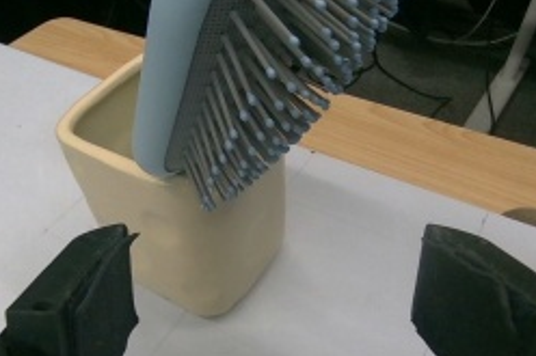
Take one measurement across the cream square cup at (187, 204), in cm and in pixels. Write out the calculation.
True size ~ 12.2 cm
Edge pixels: (66, 116), (267, 262)
Size in the image = sqrt((267 - 66)**2 + (262 - 116)**2) = 248 px
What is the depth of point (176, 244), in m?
0.202
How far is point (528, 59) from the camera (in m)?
1.461
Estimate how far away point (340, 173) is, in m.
0.320
